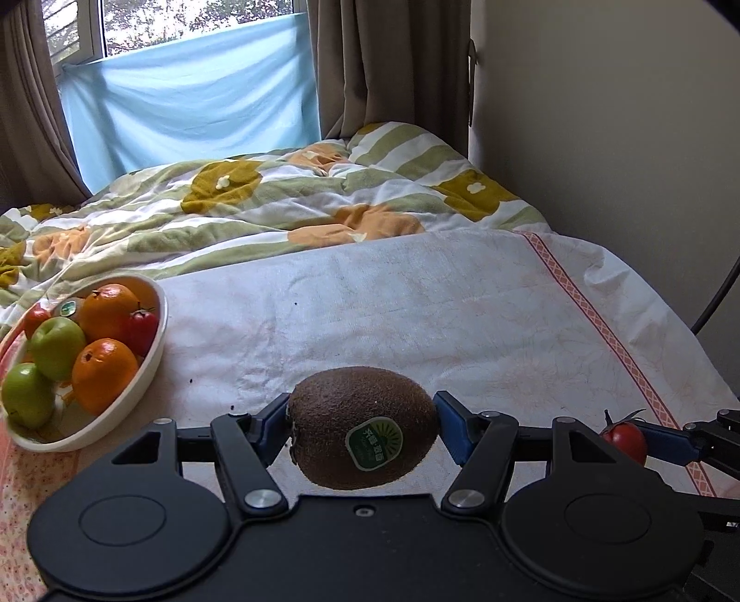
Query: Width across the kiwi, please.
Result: Approx. 0.054 m.
